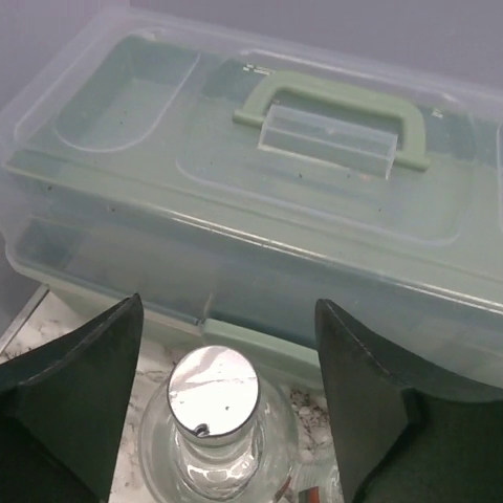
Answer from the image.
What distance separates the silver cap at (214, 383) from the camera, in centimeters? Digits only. 14.4
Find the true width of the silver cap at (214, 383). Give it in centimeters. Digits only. 3.2
